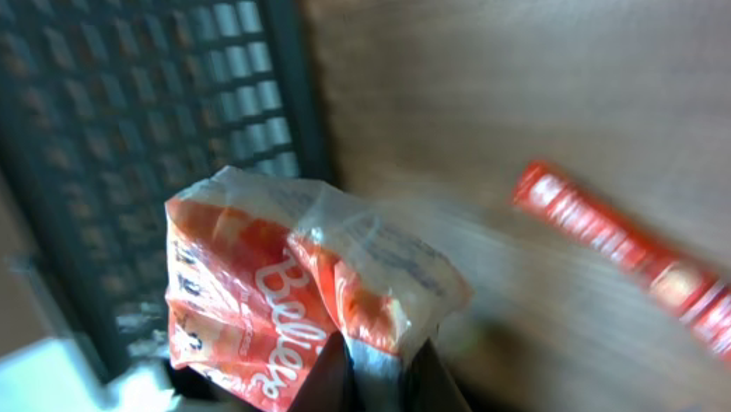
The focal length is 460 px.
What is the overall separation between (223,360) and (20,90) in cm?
30.2

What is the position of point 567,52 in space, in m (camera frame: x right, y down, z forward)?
(0.111, -0.084, 0.239)

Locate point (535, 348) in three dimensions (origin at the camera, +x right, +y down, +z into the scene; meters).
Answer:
(0.132, 0.109, 0.349)

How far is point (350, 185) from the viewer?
1.593 feet

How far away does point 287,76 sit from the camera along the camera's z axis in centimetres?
45.3

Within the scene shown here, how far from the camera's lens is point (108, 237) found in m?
0.37

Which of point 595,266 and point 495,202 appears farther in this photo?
point 495,202

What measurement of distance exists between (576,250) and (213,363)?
0.781 ft

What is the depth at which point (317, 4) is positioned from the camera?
0.41 meters

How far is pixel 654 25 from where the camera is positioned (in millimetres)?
200

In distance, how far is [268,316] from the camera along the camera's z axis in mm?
111

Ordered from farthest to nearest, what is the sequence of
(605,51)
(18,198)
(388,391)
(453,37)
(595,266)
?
(18,198) > (453,37) > (595,266) > (605,51) > (388,391)

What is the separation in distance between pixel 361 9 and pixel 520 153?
179mm

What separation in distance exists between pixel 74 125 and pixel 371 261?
0.33m

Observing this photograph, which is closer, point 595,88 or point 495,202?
point 595,88

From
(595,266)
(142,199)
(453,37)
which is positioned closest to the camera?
(595,266)

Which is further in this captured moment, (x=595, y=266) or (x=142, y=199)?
(x=142, y=199)

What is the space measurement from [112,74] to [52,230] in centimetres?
12.3

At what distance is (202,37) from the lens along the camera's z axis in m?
0.39

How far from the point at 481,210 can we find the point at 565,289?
8.0cm

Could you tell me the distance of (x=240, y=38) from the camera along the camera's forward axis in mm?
408

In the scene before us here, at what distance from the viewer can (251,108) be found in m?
0.43

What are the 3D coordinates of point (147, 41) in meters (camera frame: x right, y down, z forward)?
(-0.172, -0.131, 0.360)
